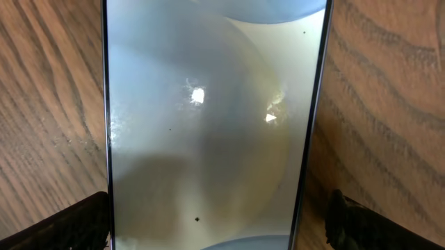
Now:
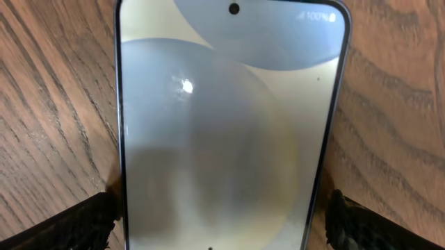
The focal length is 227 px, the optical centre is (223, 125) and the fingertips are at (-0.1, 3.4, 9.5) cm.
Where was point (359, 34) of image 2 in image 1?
out of view
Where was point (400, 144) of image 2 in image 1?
[403, 106]
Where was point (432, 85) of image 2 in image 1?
[434, 42]
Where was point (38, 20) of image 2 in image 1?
out of view
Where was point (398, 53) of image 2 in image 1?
[396, 8]
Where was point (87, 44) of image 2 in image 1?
[82, 3]
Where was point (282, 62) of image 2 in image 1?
[267, 15]
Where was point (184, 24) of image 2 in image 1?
out of view
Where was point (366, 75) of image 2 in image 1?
[363, 32]
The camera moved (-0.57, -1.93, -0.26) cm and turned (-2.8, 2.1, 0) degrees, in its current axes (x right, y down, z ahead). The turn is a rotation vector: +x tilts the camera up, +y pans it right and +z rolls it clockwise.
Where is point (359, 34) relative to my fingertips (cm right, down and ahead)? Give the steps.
In image 1: out of view, so can't triangulate
Depth by eye: about 8.1 cm
Right of the camera = (x - centre x) * depth / focal length = (359 - 223) * 8.1 / 227 = 4.9 cm
Down from the camera = (y - centre y) * depth / focal length = (34 - 125) * 8.1 / 227 = -3.2 cm
Offset = (right, down, depth) - fingertips = (4.9, -3.2, 8.1) - (-0.1, 3.4, 9.5) = (5.0, -6.6, -1.4) cm
Between the fingers? no
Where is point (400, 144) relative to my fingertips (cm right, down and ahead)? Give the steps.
In image 1: (403, 106)
Lens distortion: small
With the camera's turn undone = (403, 106) rotated by (2.8, -2.1, 0) degrees = (391, 95)
Parallax in y = 95 - 144 = -49 px
Pixels from centre = 95 - 125 = -30 px
Depth = (focal length * move down - pixels from centre * move ahead) / parallax = (227 * (-1.93) - (-30) * (-0.26)) / (-49) = (-438.11 - 7.8) / (-49) = -445.91 / (-49) = 9.1 cm
Right of the camera = (x - centre x) * depth / focal length = (400 - 223) * 9.1 / 227 = 7.1 cm
Down from the camera = (y - centre y) * depth / focal length = (144 - 125) * 9.1 / 227 = 0.8 cm
Offset = (right, down, depth) - fingertips = (7.1, 0.8, 9.1) - (-0.1, 3.4, 9.5) = (7.2, -2.6, -0.4) cm
Between the fingers? no
